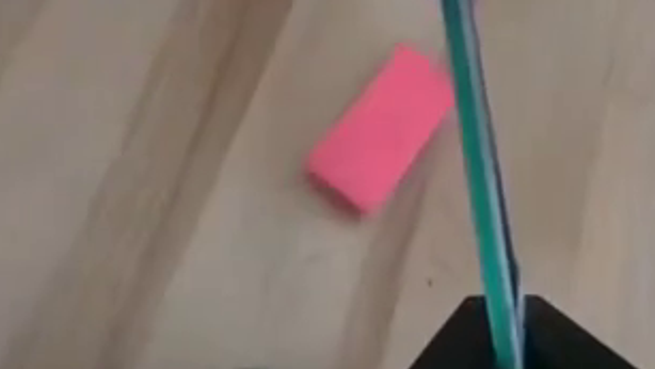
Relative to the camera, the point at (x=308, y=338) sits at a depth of 15.1 centimetres.
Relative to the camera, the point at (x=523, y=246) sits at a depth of 17.4 centimetres.
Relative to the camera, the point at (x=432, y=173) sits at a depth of 17.4 centimetres.
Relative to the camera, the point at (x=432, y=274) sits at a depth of 16.4 centimetres.
